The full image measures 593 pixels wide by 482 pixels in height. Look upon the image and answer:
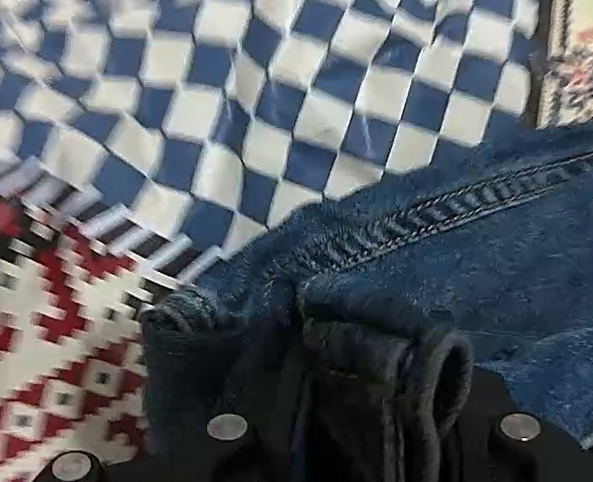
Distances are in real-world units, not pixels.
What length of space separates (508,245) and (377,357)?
0.201 feet

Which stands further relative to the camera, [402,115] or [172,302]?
[402,115]

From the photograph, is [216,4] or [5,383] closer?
[5,383]

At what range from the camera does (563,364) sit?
10.7cm

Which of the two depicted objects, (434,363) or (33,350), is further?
(33,350)

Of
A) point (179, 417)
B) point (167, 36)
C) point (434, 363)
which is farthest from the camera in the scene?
point (167, 36)

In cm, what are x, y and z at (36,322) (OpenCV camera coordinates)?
(-7.4, 2.4, 13.2)

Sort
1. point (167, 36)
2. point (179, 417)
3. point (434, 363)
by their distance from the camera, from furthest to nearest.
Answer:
point (167, 36), point (179, 417), point (434, 363)

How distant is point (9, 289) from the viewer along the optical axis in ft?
0.414

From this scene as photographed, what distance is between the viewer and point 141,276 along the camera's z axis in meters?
0.141

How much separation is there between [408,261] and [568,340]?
0.047m

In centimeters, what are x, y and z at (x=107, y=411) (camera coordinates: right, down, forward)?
(-5.7, 5.1, 14.2)

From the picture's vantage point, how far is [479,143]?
156 mm

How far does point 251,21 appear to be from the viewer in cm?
14.9

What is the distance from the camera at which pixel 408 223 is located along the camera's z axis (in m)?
0.143

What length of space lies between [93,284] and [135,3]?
91mm

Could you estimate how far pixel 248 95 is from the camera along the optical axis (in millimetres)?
151

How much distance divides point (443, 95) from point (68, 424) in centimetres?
15.3

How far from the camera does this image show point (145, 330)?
0.121m

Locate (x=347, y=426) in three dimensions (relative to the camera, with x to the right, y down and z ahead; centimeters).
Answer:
(0.9, 3.5, 9.4)

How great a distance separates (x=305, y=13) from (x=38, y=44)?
3.55 inches

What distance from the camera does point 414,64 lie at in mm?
154

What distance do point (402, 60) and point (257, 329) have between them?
0.094 m
